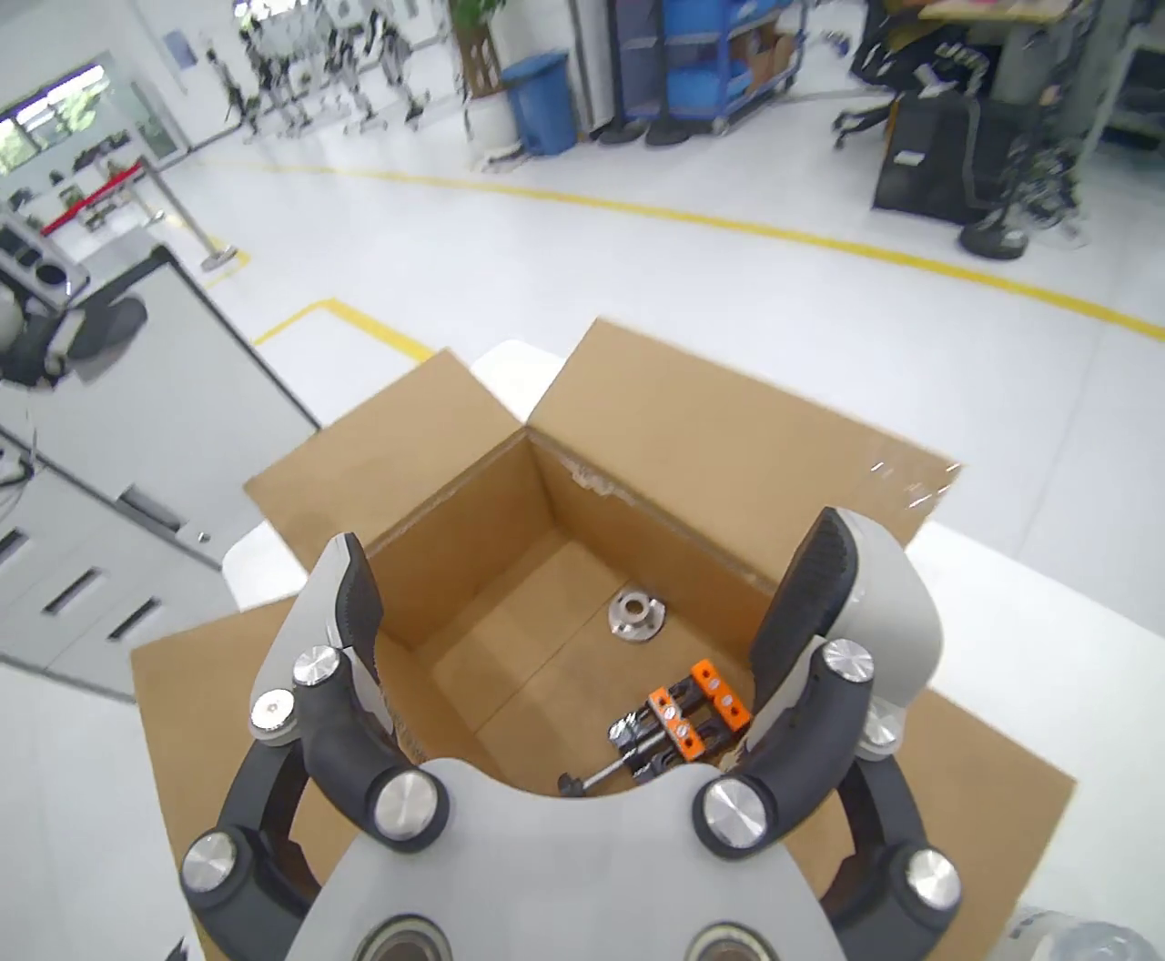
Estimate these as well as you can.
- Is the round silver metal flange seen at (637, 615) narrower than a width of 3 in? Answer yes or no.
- Yes
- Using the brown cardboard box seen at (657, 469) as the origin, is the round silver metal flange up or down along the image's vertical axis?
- Down
